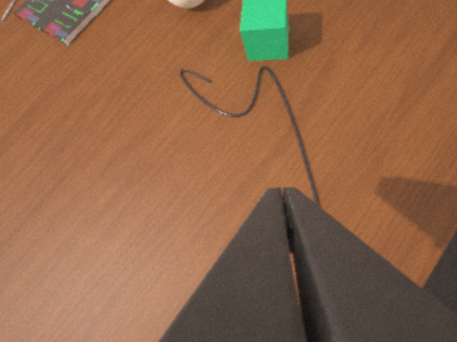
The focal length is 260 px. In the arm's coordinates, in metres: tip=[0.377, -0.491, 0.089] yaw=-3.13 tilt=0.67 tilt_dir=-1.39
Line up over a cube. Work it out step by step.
Cube: at (265, 26)
Where the gripper would land if it went straight down: (289, 216)
Error right in the image: about -0.012 m
Error up in the image: about 0.181 m
Image right, in the arm's axes = (cos(yaw), sin(yaw)) = (cos(-3.13), sin(-3.13)) = (-1.000, -0.012)
Image up, in the arm's axes = (-sin(yaw), cos(yaw)) = (0.012, -1.000)
Move = error right * image right + error up * image up = -0.012 * (-1.000, -0.012) + 0.181 * (0.012, -1.000) = (0.014, -0.181) m
Goal = tip + move = (0.377, -0.491) + (0.014, -0.181) = (0.391, -0.672) m
Length of the move = sqrt(0.014^2 + (-0.181)^2) = 0.182 m
Lined up before moving (within 0.02 m)? 0.182 >= 0.02, so no
